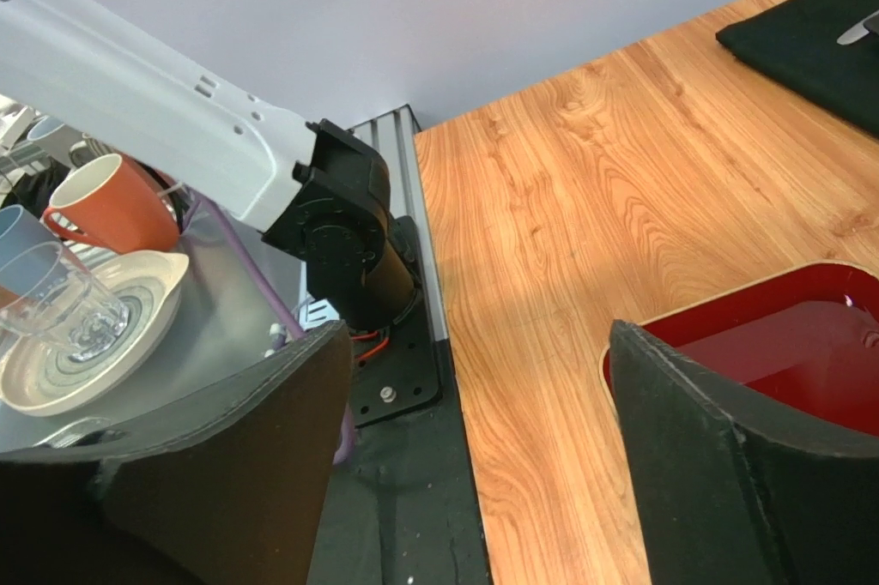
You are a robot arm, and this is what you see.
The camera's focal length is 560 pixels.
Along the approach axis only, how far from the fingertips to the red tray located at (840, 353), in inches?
~3.1 inches
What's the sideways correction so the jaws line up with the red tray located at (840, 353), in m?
right 0.202 metres
